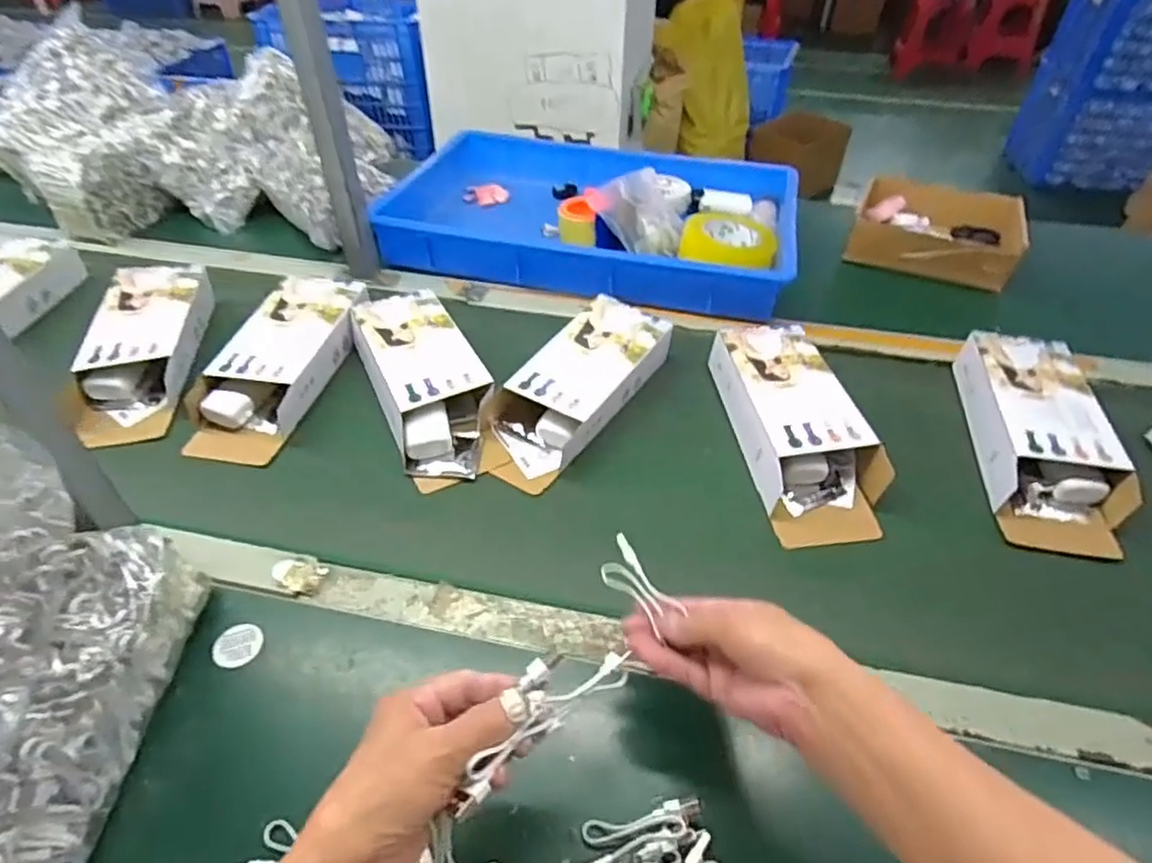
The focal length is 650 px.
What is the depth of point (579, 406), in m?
0.66
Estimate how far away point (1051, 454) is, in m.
0.61
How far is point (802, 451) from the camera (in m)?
0.63
